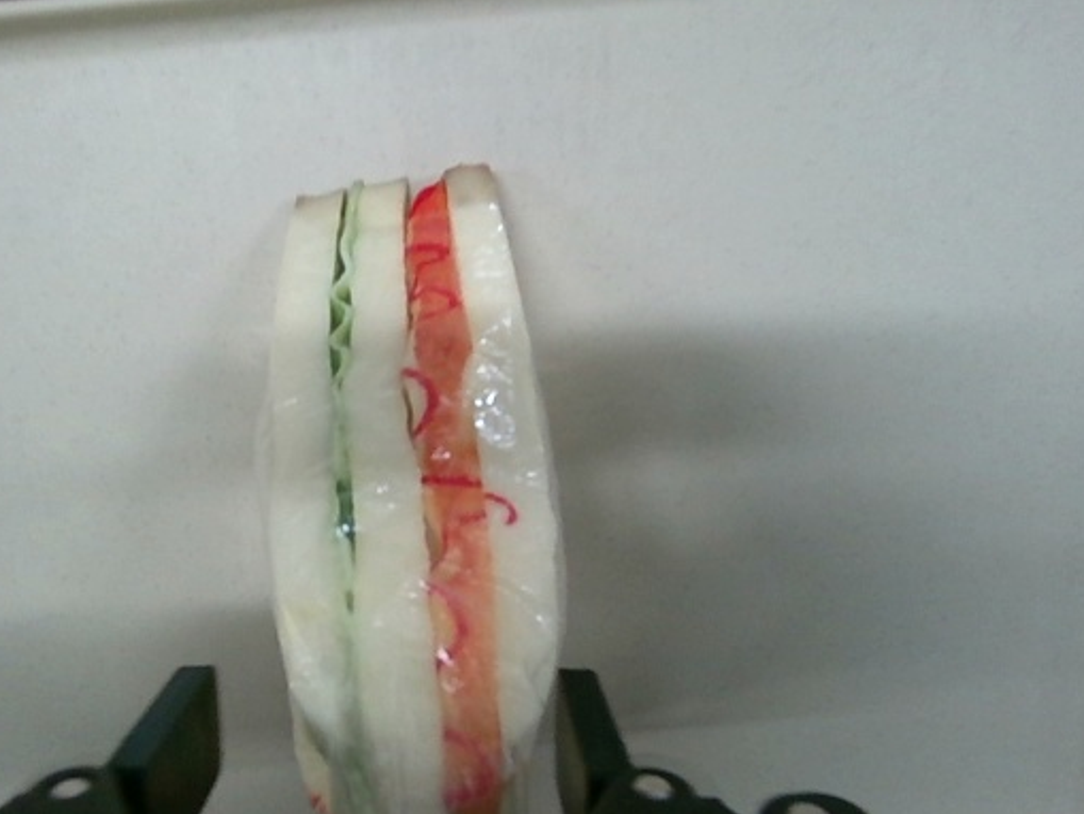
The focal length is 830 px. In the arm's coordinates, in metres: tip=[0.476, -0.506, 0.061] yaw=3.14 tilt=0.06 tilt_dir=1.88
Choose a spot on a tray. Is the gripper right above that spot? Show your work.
Tray: pixel (872, 297)
Where the gripper would land: (391, 699)
Error right in the picture ≈ 0.116 m
Error up in the picture ≈ 0.075 m
Picture right, in the arm's axes = (cos(yaw), sin(yaw)) = (cos(3.14), sin(3.14)) = (-1.000, 0.002)
Picture up, in the arm's axes = (-sin(yaw), cos(yaw)) = (-0.002, -1.000)
Move = error right × picture right + error up × picture up = 0.116 × (-1.000, 0.002) + 0.075 × (-0.002, -1.000) = (-0.116, -0.075) m
New position = tip + move = (0.476, -0.506) + (-0.116, -0.075) = (0.360, -0.581) m
Distance to move = √((-0.116)² + (-0.075)²) = 0.138 m
Lined up (within 0.02 m)? 0.138 ≥ 0.02, so no
